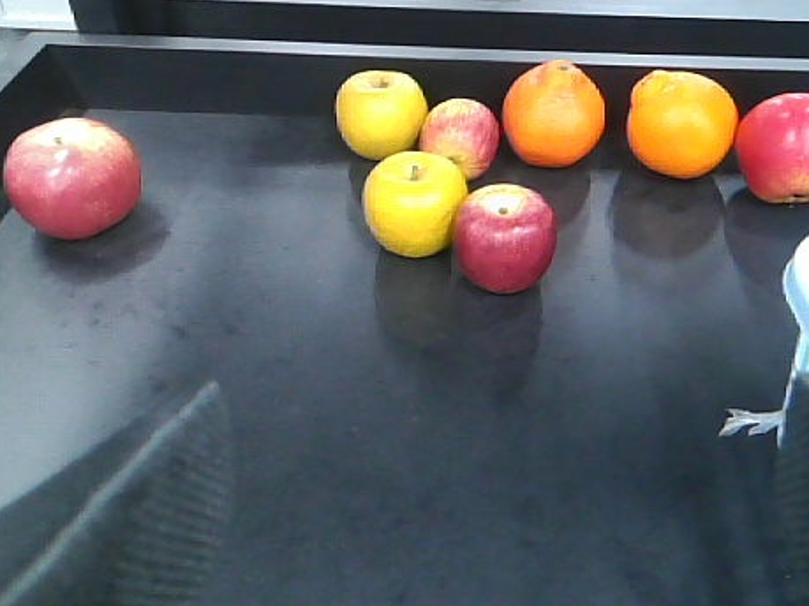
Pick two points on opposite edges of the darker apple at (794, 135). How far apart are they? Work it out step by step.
True span ≈ 8.9 cm
Edges: (794, 92), (794, 201)
Apparent span = 201 - 92 = 109 px
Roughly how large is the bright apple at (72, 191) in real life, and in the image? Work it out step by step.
True span ≈ 8.9 cm
Edges: (72, 118), (72, 238)
Apparent span = 238 - 118 = 120 px
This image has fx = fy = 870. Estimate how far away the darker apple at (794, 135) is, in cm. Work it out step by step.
Depth = focal length * true span / apparent span = 870 * 8.9 / 109 = 71.0 cm
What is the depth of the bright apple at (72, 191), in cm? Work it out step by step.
Depth = focal length * true span / apparent span = 870 * 8.9 / 120 = 64.5 cm
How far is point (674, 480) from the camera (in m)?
0.522
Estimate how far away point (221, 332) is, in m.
0.602
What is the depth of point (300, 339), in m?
0.599
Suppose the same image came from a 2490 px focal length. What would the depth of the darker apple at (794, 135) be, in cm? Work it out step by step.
Depth = focal length * true span / apparent span = 2490 * 8.9 / 109 = 203.3 cm
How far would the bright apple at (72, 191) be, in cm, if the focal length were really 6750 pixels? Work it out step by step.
Depth = focal length * true span / apparent span = 6750 * 8.9 / 120 = 500.6 cm
